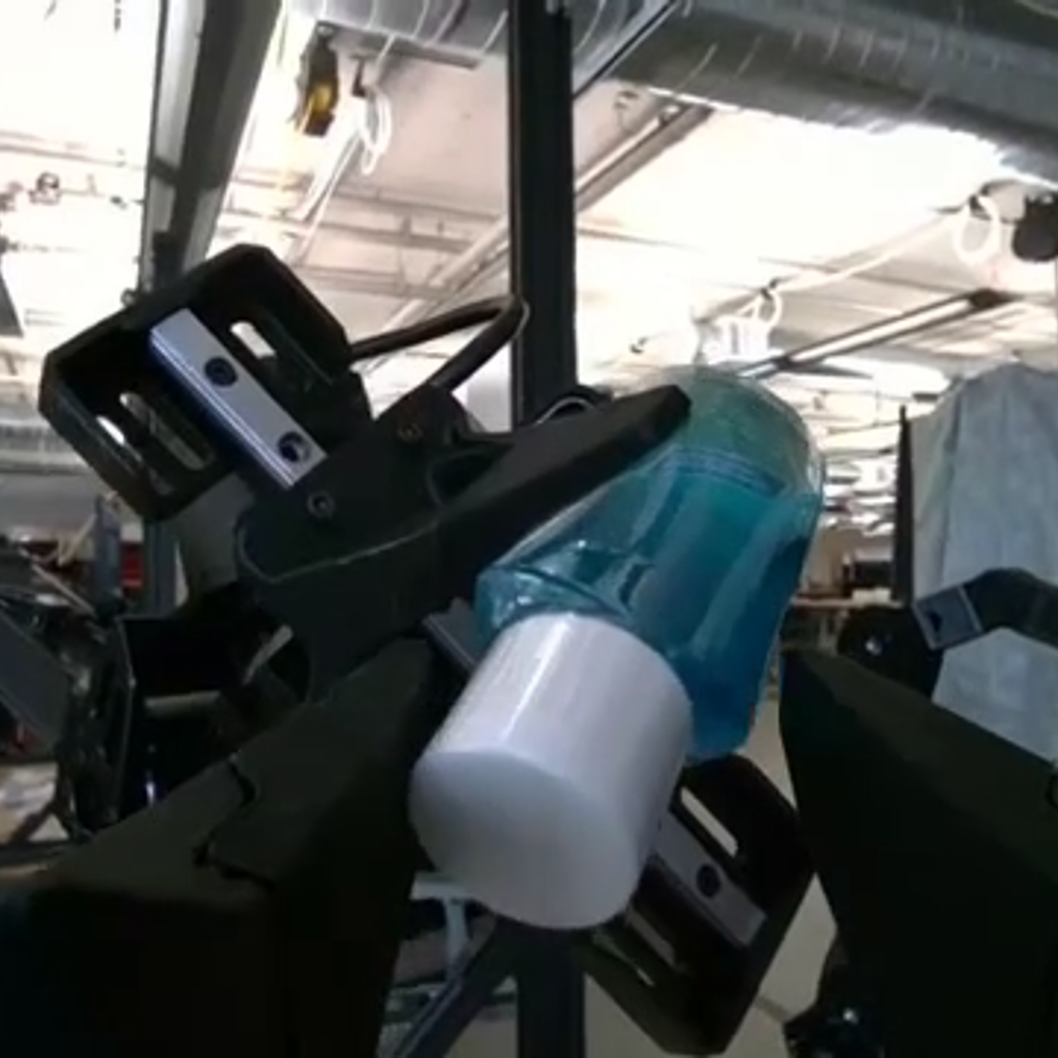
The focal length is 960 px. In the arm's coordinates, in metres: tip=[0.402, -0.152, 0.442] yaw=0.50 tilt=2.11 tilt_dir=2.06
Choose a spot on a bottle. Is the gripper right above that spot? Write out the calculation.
Bottle: pixel (624, 692)
Going straight down, the gripper lands at: (614, 702)
Offset right in the picture ≈ 0.000 m
Offset up in the picture ≈ -0.017 m
Picture right, in the arm's axes = (cos(yaw), sin(yaw)) = (cos(0.50), sin(0.50)) = (0.878, 0.479)
Picture up, in the arm's axes = (-sin(yaw), cos(yaw)) = (-0.479, 0.878)
Move = offset right × picture right + offset up × picture up = 0.000 × (0.878, 0.479) + (-0.017) × (-0.479, 0.878) = (0.008, -0.015) m
Goal = tip + move = (0.402, -0.152) + (0.008, -0.015) = (0.410, -0.167) m
Distance to move = √(0.008² + (-0.015)²) = 0.017 m
Lined up (within 0.02 m)? 0.017 < 0.02, so yes
